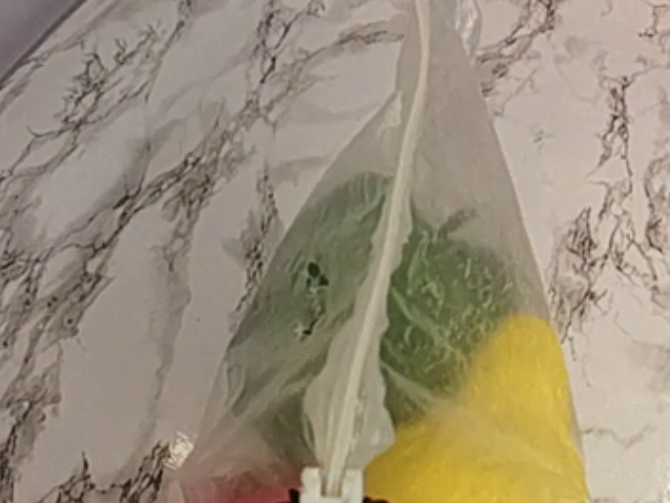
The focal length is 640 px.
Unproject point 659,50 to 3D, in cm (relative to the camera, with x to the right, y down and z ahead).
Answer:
(28.4, -17.0, 49.0)

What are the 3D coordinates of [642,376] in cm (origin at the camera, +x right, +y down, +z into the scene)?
(18.6, 7.9, 35.6)

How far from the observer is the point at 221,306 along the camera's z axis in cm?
39.6

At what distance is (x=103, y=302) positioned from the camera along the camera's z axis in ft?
1.313

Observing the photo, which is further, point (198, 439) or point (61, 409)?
point (61, 409)

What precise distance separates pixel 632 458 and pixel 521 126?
0.814ft

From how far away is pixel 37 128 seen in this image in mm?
480

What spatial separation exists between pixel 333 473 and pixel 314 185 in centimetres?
35.2

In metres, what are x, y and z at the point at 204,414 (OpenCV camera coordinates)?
(-0.075, 0.095, 0.360)

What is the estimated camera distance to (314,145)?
454 millimetres

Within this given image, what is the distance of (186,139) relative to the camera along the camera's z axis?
463 millimetres

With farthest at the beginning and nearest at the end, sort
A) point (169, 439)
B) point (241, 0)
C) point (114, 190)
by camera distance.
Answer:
1. point (241, 0)
2. point (114, 190)
3. point (169, 439)

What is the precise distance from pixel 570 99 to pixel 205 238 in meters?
0.293

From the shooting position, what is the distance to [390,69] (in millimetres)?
487

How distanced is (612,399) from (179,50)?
42.5 centimetres

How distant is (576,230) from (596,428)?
13.4 centimetres

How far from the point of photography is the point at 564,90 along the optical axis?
469 mm

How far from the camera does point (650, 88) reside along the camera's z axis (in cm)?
46.9

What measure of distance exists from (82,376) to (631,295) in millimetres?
350

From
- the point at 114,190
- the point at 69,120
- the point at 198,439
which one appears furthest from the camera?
the point at 69,120

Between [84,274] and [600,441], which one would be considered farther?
[84,274]

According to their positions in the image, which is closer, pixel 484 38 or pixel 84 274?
pixel 84 274

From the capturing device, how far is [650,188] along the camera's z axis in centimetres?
42.1
